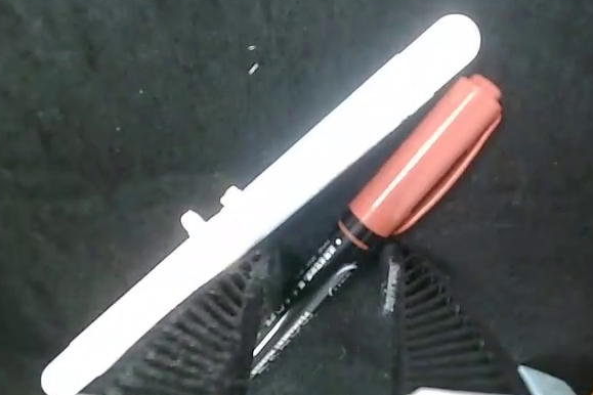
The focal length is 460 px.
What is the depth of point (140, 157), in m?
0.113
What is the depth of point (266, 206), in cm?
11.4
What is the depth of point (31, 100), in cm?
10.9
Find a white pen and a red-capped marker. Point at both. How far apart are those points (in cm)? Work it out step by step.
White pen: pixel (300, 179), depth ≈ 11.1 cm
Red-capped marker: pixel (422, 160), depth ≈ 11.0 cm
Offset across the image ≈ 2.9 cm
Depth offset = 11.1 - 11.0 = 0.1 cm
Straight-line distance = √(offset across the image² + depth offset²) = √(2.9² + 0.1²) = 2.9 cm
